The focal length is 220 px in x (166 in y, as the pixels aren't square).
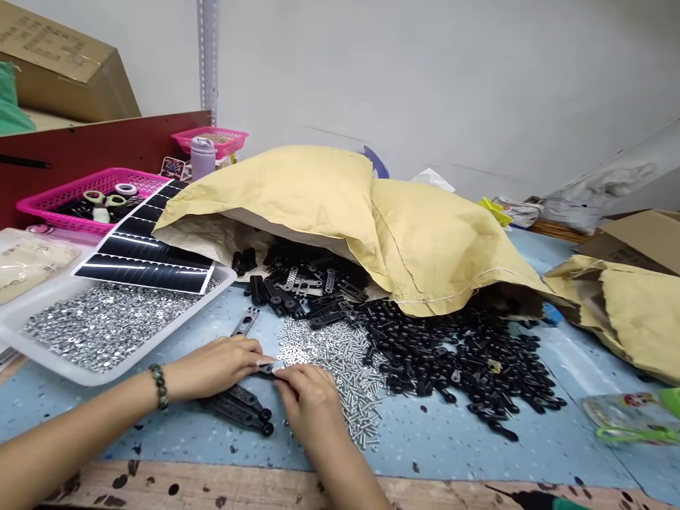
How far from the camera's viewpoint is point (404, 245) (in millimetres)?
616

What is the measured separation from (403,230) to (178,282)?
0.556 m

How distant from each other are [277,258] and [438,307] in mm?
352

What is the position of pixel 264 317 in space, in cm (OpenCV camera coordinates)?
(-13.8, 15.2, 38.8)

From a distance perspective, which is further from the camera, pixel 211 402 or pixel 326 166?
pixel 326 166

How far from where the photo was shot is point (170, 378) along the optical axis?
0.648 ft

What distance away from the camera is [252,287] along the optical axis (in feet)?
1.299

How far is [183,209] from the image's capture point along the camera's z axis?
1.010 feet

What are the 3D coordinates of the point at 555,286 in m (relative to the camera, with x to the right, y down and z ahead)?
(0.751, 0.152, 0.960)

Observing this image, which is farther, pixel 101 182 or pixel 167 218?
pixel 101 182

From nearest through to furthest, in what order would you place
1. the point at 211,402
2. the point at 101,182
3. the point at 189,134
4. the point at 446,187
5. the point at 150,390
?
1. the point at 150,390
2. the point at 211,402
3. the point at 101,182
4. the point at 189,134
5. the point at 446,187

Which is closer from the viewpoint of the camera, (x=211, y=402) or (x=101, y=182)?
(x=211, y=402)

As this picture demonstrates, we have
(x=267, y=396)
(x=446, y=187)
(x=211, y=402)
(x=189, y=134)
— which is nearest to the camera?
(x=211, y=402)

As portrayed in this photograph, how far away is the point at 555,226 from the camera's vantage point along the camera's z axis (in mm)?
2055

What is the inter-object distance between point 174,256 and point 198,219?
0.328 feet

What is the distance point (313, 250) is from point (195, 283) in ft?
0.900

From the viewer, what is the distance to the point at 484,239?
0.594 m

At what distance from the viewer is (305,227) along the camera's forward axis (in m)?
0.461

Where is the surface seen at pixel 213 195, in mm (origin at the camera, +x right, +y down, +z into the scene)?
(-228, -143, 368)

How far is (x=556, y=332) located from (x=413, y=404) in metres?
0.514

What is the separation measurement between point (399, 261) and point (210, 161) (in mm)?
674

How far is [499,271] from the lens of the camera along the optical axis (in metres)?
0.446

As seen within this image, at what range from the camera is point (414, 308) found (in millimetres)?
483
